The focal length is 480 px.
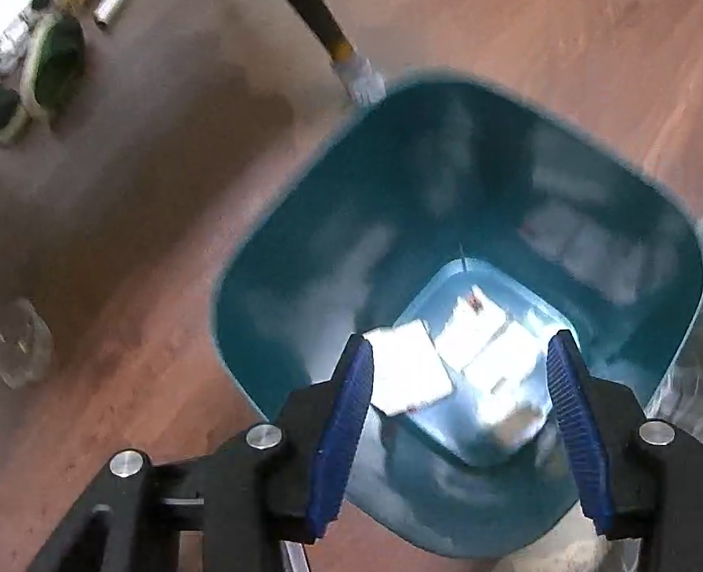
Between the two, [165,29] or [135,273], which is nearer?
[135,273]

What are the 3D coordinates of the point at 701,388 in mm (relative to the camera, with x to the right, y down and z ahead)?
(217, 75, 245)

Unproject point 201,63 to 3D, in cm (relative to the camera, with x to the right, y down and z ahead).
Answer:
(-28.2, -37.2, 75.8)

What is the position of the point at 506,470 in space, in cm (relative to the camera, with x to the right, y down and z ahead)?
(14.2, 18.4, 43.0)

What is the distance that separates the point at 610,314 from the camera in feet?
1.21

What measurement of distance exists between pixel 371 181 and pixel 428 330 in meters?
0.22

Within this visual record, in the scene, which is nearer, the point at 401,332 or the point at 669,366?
the point at 669,366

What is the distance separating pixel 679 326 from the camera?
20.3cm

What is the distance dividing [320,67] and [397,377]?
0.47m

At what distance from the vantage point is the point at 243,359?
0.27m

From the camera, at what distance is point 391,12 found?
2.201 ft

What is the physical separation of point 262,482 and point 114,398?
63.7 centimetres

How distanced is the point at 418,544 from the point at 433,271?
0.35 metres

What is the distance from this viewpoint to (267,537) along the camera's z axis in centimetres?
6.4

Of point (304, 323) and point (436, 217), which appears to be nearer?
point (304, 323)

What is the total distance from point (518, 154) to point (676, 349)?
0.542ft

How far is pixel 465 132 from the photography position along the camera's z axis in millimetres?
309

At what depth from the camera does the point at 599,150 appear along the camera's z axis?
226 mm

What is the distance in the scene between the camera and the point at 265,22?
2.447 feet

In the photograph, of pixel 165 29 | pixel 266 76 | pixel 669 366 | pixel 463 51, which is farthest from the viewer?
pixel 165 29

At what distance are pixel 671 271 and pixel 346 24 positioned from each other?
645 mm

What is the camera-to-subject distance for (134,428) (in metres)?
0.59

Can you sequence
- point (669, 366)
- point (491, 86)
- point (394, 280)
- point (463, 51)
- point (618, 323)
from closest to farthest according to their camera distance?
point (669, 366)
point (491, 86)
point (618, 323)
point (394, 280)
point (463, 51)
